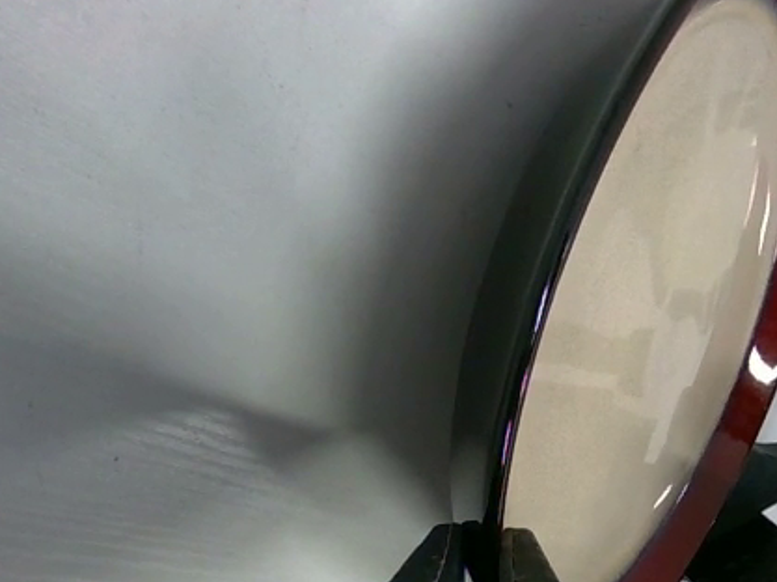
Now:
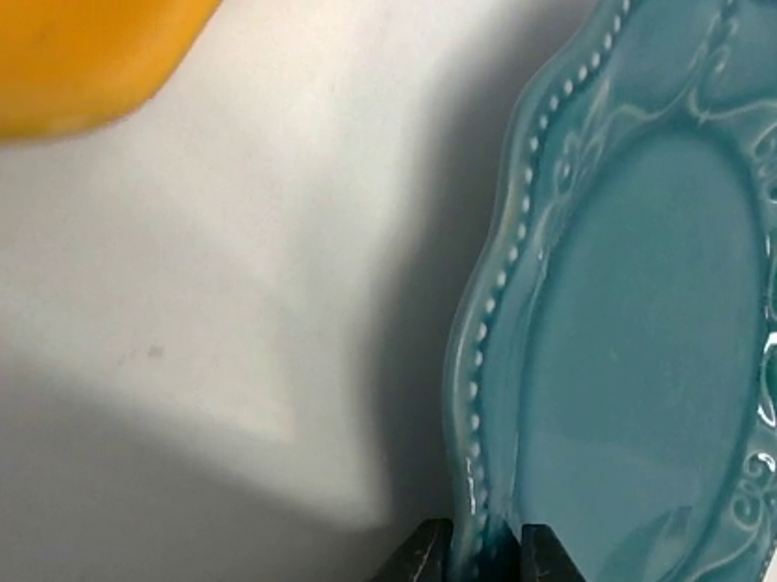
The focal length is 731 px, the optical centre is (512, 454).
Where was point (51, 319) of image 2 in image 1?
out of view
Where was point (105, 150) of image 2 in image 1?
out of view
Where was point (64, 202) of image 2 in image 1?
out of view
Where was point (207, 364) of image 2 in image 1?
out of view
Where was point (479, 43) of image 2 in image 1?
out of view
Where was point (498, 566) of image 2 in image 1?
moved
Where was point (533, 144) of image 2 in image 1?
out of view
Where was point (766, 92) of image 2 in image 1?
out of view
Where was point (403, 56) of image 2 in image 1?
out of view
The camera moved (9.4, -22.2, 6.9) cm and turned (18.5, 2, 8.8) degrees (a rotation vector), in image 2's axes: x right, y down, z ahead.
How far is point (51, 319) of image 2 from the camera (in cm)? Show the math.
In image 1: out of view, so can't triangulate
Estimated depth ~ 8.5 cm
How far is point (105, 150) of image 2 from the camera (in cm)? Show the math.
In image 1: out of view, so can't triangulate
Estimated depth ~ 8.6 cm
